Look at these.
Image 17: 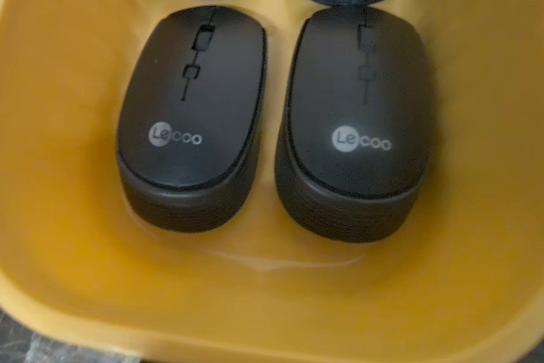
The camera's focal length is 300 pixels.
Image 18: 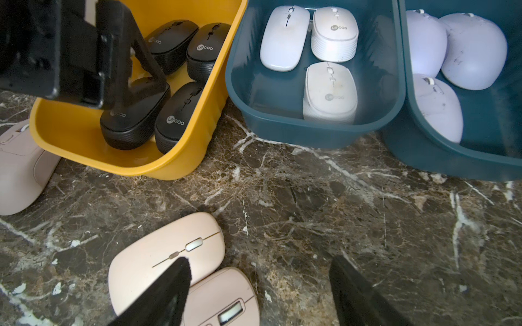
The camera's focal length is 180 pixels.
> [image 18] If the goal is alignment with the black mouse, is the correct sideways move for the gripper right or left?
Left
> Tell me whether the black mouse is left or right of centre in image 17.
Right
